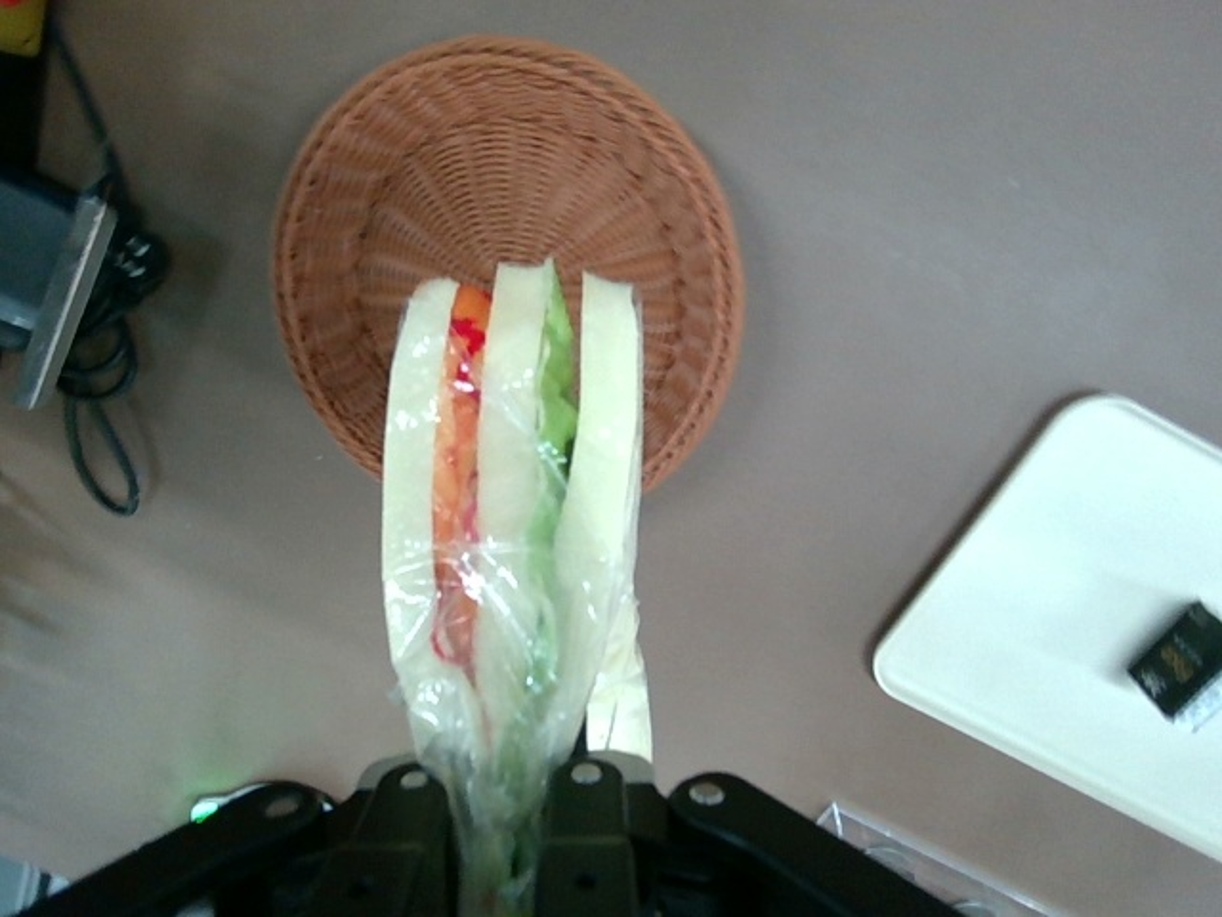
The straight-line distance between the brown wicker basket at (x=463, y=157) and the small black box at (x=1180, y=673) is 0.594 m.
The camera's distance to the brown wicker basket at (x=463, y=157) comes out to 0.464 m.
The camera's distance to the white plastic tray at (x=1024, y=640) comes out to 0.544 m.
